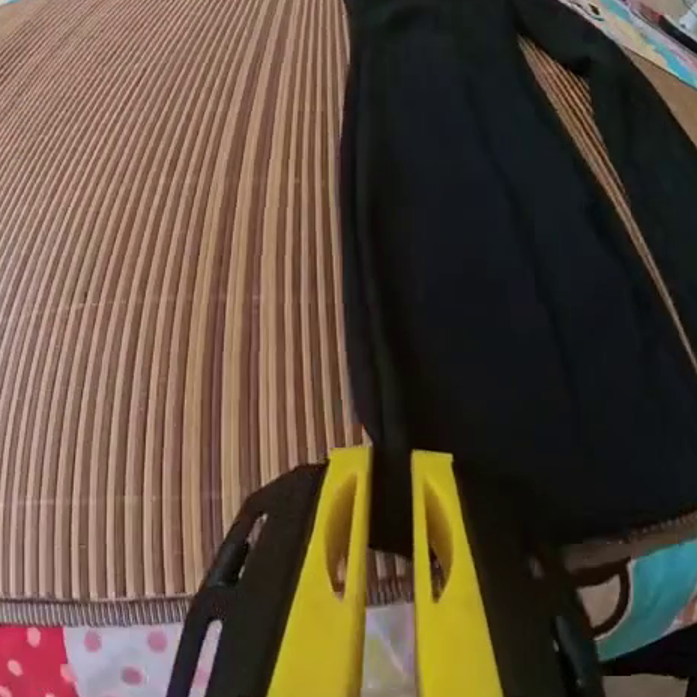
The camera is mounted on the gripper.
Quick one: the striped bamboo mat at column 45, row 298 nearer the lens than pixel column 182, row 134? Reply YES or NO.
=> YES
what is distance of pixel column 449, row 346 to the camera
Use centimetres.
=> 20.9 cm
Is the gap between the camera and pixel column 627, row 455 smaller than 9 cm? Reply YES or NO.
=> NO
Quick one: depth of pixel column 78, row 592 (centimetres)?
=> 12.3 cm
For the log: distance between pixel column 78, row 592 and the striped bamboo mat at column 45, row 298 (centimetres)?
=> 13.8 cm
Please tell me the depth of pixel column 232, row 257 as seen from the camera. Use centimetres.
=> 20.5 cm
